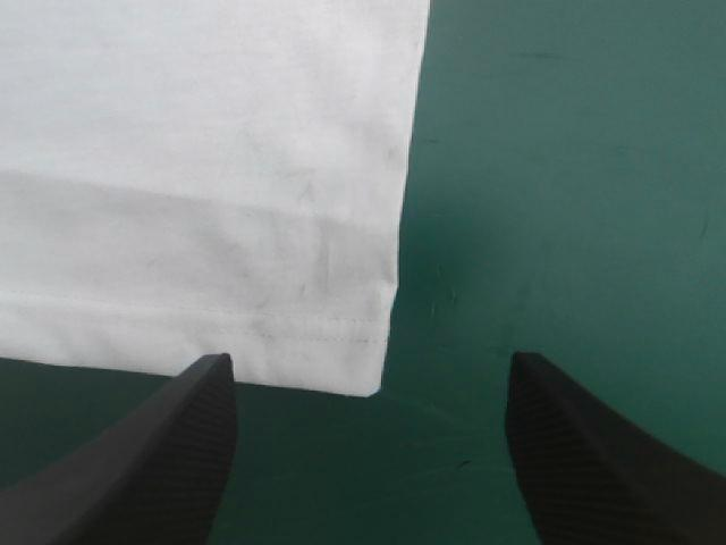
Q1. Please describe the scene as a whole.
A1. A white cloth with a line of stitching along its lower edge lies flat in the upper left of the view. It rests on a plain, dark green surface with faint marks. Two dark gripper fingers extend into view from the lower left and lower right corners.

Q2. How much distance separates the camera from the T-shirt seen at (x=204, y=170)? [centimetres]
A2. 16.0

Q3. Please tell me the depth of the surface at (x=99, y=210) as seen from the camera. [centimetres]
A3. 16.0

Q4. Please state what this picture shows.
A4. The picture shows part of a white piece of fabric with a stitched hem lying on a dark green surface, with two dark gripper fingers at the bottom edge.

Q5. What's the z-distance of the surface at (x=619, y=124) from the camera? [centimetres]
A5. 16.5

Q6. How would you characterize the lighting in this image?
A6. The lighting is soft and uneven, with the lower part of the scene in shadow.

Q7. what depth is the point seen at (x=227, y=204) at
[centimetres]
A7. 16.3

